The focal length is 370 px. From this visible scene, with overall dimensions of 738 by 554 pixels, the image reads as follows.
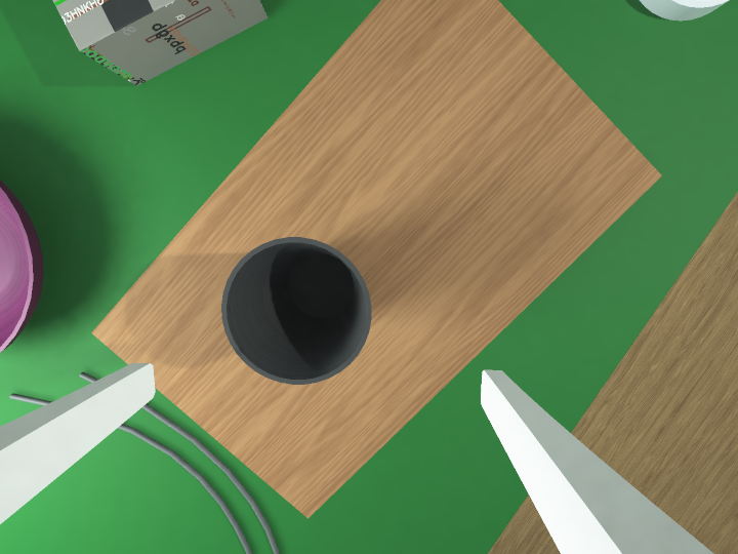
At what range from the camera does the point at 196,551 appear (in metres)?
0.354

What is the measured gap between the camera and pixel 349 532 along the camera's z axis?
34.9 centimetres

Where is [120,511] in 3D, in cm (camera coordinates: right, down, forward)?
(-23.6, 22.2, 34.9)

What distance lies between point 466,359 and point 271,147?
0.247 m

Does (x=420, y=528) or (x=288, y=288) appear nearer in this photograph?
(x=288, y=288)

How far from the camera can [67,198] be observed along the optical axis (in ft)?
1.023

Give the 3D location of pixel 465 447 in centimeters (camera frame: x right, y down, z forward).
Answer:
(8.9, 15.6, 33.7)

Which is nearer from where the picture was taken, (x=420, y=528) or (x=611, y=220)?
(x=611, y=220)

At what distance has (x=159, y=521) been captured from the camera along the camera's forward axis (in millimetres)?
350

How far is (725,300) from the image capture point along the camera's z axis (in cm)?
104.3

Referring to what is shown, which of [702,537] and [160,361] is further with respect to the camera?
[702,537]

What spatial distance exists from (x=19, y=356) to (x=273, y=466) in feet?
0.813

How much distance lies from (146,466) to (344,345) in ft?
0.834

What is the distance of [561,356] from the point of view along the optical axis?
1.064 feet

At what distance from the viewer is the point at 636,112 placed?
29.7 cm

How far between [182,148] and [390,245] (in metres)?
0.190

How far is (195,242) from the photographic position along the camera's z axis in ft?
1.034
